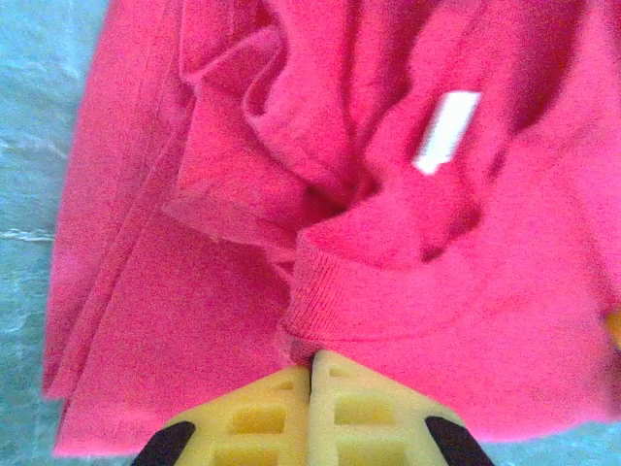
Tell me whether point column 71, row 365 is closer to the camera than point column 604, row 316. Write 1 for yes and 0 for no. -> 1
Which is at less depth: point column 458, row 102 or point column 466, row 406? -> Point column 458, row 102
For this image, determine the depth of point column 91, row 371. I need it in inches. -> 4.7 inches
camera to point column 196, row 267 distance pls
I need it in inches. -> 5.1 inches
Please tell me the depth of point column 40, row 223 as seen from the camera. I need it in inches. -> 4.5 inches
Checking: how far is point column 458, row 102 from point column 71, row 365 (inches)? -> 6.0 inches
